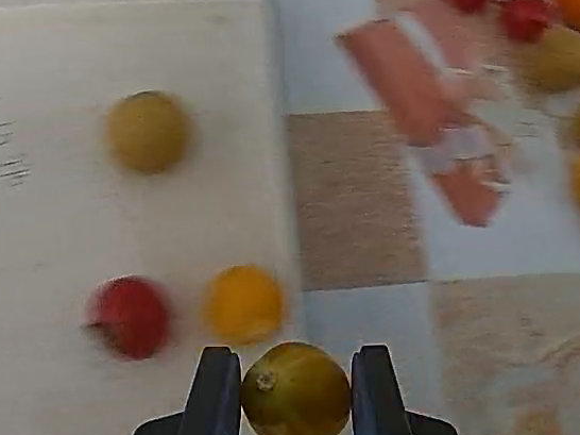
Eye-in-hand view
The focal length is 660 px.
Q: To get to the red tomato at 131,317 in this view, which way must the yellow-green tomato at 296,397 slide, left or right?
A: Left.
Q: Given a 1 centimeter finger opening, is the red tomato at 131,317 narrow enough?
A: Nope.
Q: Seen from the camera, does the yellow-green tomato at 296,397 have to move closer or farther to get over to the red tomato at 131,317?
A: Farther.
